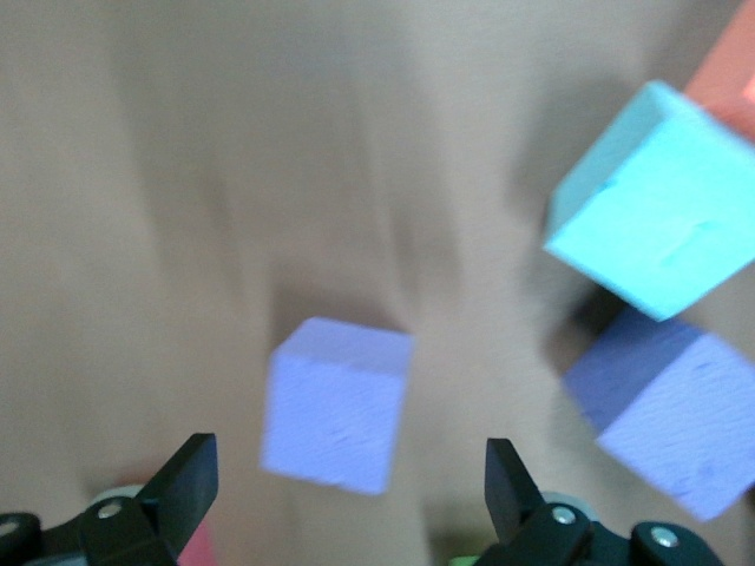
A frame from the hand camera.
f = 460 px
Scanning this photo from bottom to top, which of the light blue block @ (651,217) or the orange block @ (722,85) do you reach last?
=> the orange block
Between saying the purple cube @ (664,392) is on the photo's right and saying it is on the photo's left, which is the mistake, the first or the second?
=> the second
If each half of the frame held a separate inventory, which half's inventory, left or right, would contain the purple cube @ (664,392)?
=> right
